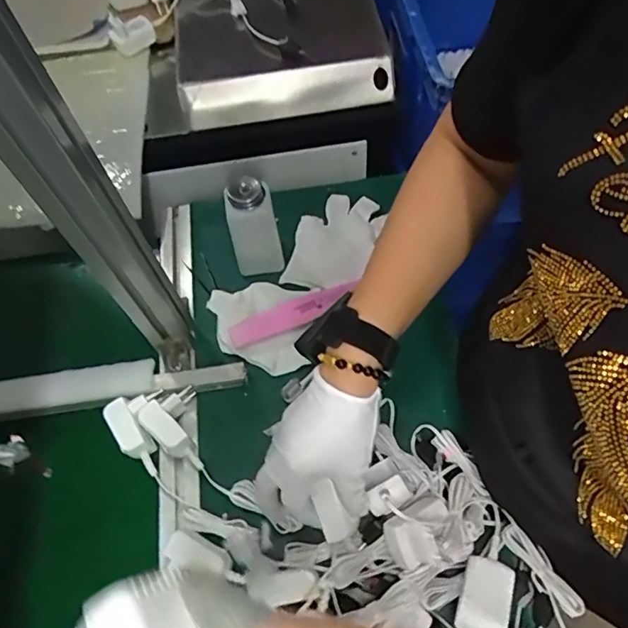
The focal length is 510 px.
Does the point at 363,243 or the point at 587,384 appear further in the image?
the point at 363,243

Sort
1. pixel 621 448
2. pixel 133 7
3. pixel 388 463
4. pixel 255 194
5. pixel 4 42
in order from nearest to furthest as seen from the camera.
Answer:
pixel 621 448
pixel 4 42
pixel 388 463
pixel 255 194
pixel 133 7

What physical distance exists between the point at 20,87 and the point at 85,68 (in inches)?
18.83

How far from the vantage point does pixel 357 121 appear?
755 millimetres

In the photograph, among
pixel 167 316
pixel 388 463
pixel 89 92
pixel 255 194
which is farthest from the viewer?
pixel 89 92

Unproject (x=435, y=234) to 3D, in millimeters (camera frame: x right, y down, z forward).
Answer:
(98, -64, 407)

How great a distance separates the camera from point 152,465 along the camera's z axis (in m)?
0.509

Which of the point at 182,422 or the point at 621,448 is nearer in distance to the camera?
the point at 621,448

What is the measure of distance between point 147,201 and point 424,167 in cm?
47.5

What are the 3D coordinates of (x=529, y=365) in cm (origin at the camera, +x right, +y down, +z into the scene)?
(13.0, 3.1, 30.0)

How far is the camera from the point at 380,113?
76.0 centimetres

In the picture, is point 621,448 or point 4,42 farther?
point 4,42

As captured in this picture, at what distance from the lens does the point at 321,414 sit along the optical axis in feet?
1.242

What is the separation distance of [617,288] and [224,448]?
0.421 meters

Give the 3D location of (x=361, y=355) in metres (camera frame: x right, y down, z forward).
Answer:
(0.036, 0.032, 0.379)

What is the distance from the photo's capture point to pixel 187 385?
0.538m

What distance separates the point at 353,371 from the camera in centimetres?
37.6

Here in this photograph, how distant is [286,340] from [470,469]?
9.32 inches

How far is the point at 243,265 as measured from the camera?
2.002ft

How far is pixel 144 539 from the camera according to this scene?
539mm

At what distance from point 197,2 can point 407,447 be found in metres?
0.711

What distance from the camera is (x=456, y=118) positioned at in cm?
39.2

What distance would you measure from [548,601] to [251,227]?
1.529 feet
